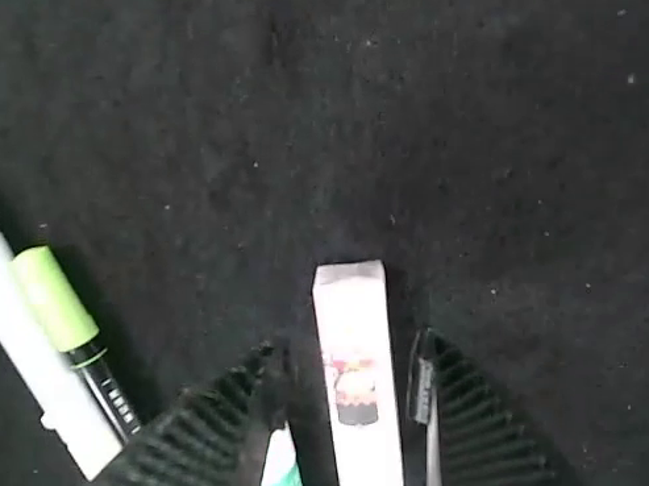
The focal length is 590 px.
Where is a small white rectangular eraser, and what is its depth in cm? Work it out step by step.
Location: (350, 295)
Opposite edges: (325, 384), (392, 378)
Apparent size = √((392 - 325)² + (384 - 378)²) = 67 px
Physical size ≈ 1.6 cm
Distance = focal length · physical size / apparent size = 590 · 1.6 / 67 = 14.1 cm
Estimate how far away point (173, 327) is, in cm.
15.4
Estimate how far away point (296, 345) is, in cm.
15.4
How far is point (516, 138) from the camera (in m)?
0.135
